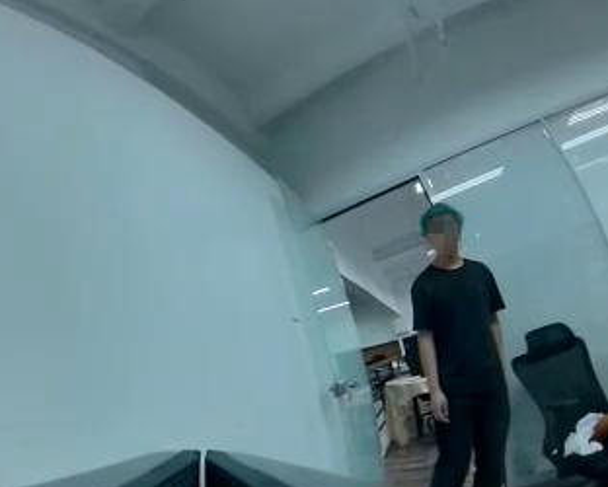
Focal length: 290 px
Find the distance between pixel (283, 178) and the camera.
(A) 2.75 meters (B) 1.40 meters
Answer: (A)
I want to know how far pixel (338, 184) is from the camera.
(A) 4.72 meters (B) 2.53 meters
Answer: (B)
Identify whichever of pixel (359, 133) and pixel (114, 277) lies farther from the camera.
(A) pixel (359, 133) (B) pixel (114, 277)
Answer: (A)
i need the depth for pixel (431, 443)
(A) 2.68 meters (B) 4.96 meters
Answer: (A)
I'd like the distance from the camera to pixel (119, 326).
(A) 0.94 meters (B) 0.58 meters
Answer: (B)
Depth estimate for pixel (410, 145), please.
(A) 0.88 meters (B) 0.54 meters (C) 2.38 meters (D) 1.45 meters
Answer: (C)
